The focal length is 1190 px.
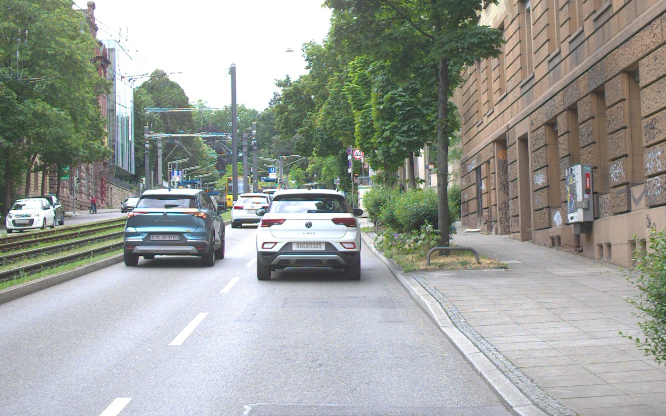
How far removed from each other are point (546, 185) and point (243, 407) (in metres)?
19.5

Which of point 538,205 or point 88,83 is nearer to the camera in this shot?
point 538,205

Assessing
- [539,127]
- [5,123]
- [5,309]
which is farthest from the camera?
[5,123]

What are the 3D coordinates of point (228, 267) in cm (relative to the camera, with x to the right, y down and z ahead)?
(-203, 125, 2350)

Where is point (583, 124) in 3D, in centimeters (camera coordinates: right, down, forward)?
(495, -154, 2329)

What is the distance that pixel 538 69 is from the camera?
29.3 metres

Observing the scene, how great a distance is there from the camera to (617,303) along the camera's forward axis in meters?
14.2

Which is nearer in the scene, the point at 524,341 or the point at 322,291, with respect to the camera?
the point at 524,341

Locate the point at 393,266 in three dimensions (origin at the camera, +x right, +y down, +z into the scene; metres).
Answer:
(1.25, 1.24, 23.69)

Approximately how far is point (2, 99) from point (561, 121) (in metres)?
38.7

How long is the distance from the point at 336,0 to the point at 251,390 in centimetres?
1309

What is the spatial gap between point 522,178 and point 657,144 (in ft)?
41.2

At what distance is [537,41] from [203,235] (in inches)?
435

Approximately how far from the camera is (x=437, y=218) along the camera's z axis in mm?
22054

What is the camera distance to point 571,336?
11811 millimetres

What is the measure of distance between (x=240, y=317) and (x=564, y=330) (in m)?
4.09

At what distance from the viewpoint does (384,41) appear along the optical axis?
2156cm

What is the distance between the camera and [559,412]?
25.9ft

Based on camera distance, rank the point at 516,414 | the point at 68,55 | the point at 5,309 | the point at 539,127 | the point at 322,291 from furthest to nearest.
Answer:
the point at 68,55 > the point at 539,127 > the point at 322,291 > the point at 5,309 > the point at 516,414

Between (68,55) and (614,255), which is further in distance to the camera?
(68,55)

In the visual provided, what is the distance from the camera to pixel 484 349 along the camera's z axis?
11.1 m

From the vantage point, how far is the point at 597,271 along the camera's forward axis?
1900 centimetres

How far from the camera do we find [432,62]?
22894 mm
